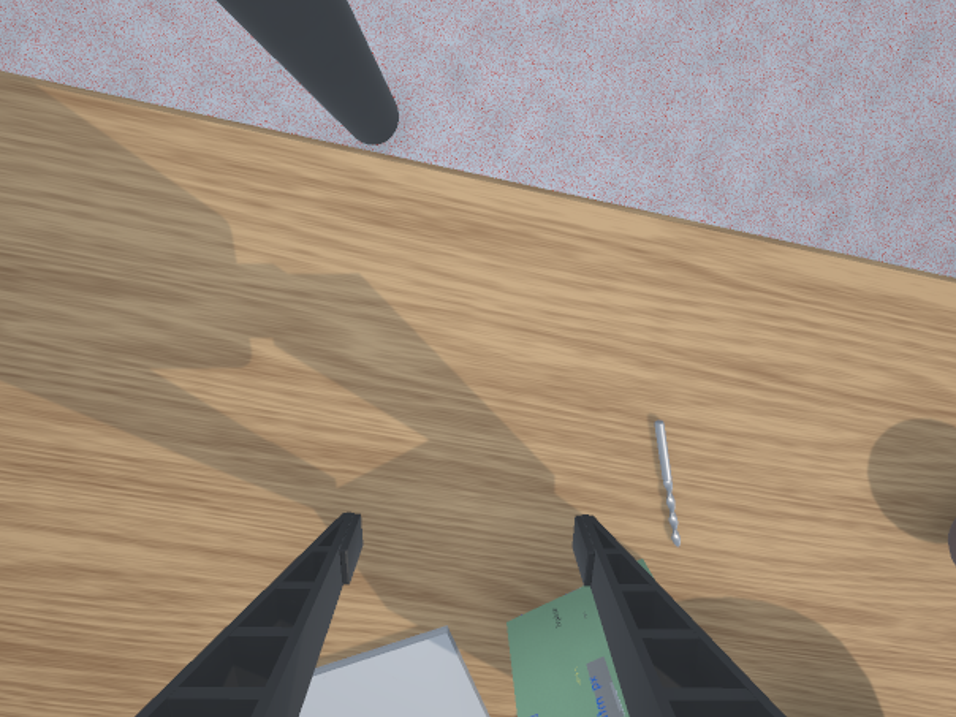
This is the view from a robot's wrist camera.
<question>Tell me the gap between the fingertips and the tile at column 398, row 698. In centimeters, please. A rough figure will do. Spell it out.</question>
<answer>nine centimetres</answer>
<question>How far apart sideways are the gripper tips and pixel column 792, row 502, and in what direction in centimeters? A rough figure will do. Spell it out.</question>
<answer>thirteen centimetres to the right</answer>
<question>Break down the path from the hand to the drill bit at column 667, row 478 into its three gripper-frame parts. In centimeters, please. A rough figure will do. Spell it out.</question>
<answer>eight centimetres to the right, two centimetres up, one centimetre forward</answer>
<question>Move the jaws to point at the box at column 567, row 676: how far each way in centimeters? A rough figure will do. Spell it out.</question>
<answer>three centimetres to the right, four centimetres down</answer>
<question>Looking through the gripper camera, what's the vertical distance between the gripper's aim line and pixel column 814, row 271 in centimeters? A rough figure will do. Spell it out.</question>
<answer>nine centimetres up</answer>
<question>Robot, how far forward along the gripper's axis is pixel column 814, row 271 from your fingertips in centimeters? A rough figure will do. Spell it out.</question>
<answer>two centimetres</answer>
